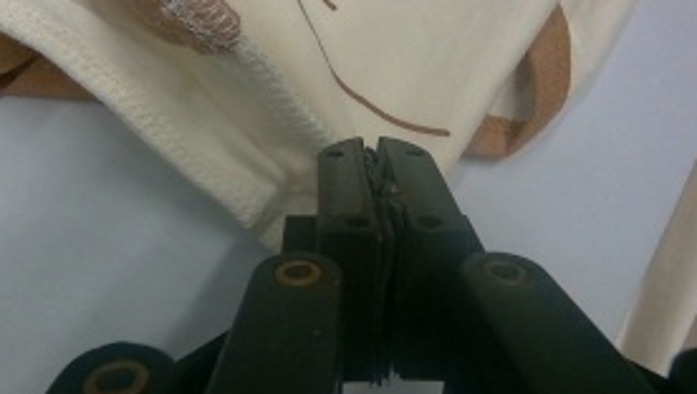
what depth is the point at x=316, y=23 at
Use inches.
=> Estimated at 5.0 inches.
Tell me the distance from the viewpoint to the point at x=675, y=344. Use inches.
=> Looks like 6.1 inches.
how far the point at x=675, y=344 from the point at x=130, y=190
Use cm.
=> The distance is about 14.6 centimetres.
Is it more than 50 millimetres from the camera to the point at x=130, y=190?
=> yes
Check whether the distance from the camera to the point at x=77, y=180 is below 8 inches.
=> yes
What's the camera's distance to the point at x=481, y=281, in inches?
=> It's 2.8 inches away.
